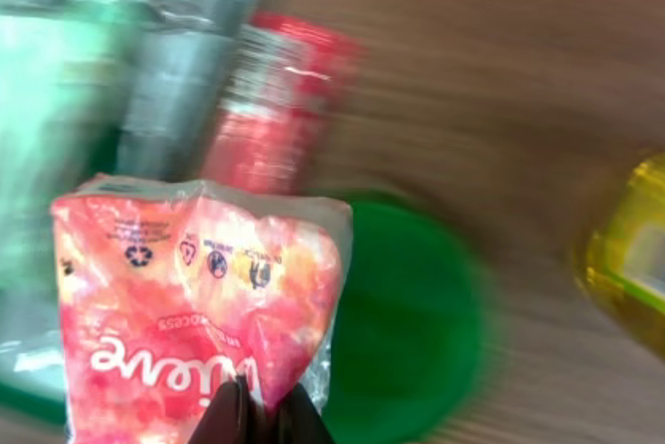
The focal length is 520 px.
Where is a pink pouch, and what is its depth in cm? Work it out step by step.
Location: (201, 264)
Edge pixels: (63, 342), (323, 334)
Size in pixels = sqrt((323 - 63)^2 + (342 - 334)^2) = 260 px
True size: about 4.9 cm
Distance from the camera = focal length * true size / size in pixels = 520 * 4.9 / 260 = 9.8 cm
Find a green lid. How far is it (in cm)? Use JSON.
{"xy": [406, 347], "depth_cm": 19.7}
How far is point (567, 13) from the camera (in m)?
0.176
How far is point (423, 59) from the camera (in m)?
0.188
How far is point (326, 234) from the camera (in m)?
0.089
